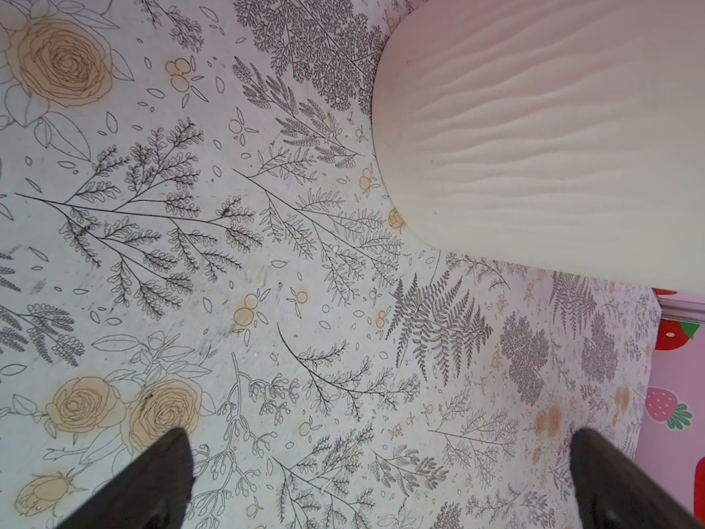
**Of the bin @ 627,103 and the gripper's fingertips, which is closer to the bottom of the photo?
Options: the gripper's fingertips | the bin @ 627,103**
the gripper's fingertips

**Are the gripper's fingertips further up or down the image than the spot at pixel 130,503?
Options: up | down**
up

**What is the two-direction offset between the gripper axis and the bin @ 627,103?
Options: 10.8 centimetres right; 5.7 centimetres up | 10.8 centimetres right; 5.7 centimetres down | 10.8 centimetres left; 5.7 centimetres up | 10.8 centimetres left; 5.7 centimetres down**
10.8 centimetres right; 5.7 centimetres up

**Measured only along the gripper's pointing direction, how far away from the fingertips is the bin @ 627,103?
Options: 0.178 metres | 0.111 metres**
0.111 metres

